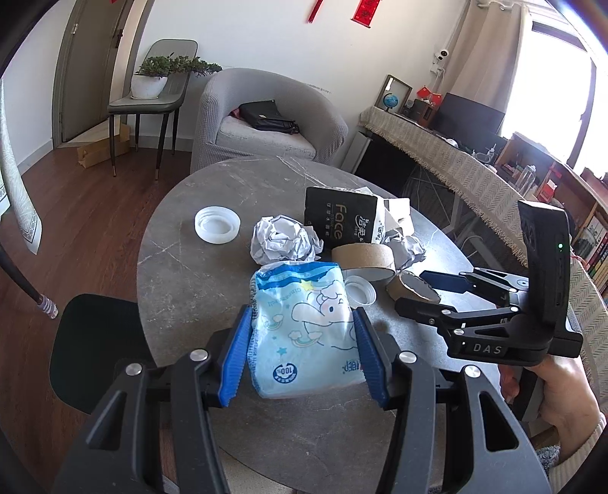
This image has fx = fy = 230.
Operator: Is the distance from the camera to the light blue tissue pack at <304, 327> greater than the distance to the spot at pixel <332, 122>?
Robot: No.
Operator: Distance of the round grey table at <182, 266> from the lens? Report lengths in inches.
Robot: About 6.2 inches.
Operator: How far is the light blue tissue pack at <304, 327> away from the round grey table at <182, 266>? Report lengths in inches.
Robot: About 4.2 inches.
